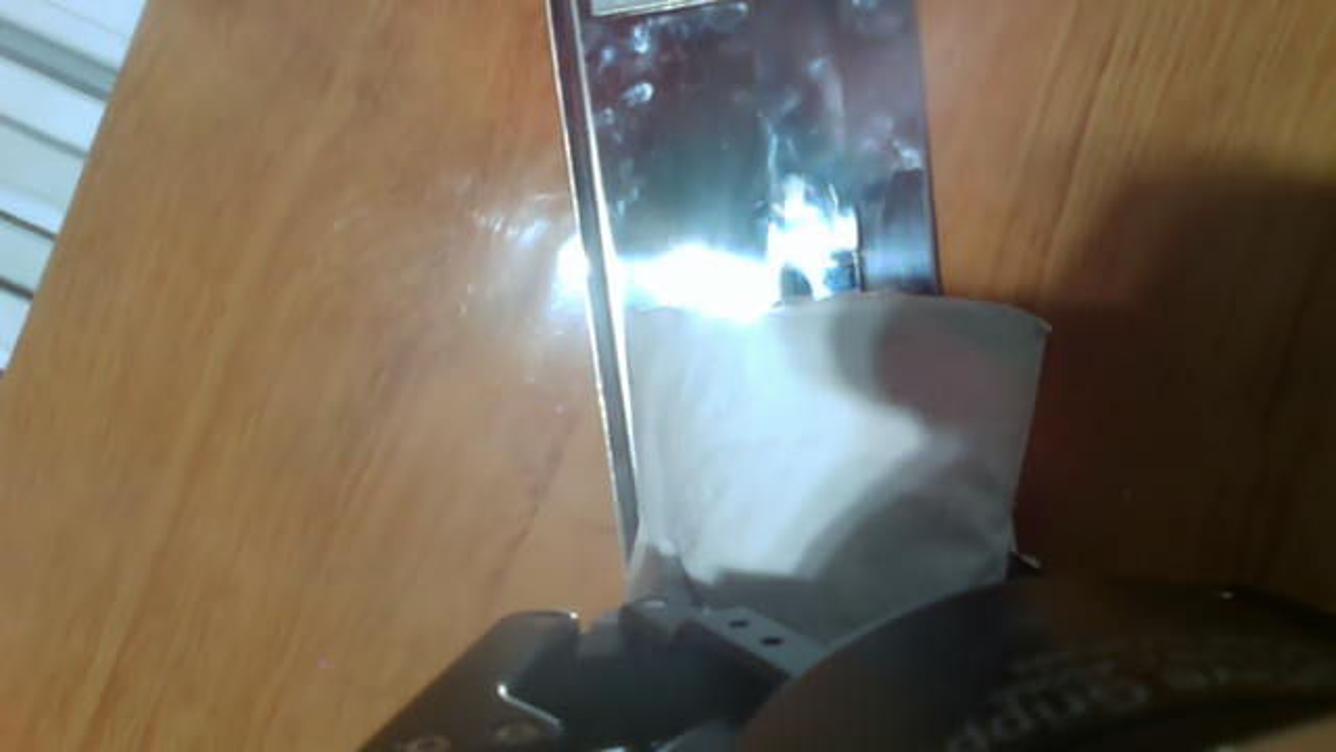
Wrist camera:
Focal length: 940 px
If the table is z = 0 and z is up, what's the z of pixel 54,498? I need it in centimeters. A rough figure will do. 0
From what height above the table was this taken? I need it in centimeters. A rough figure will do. 28
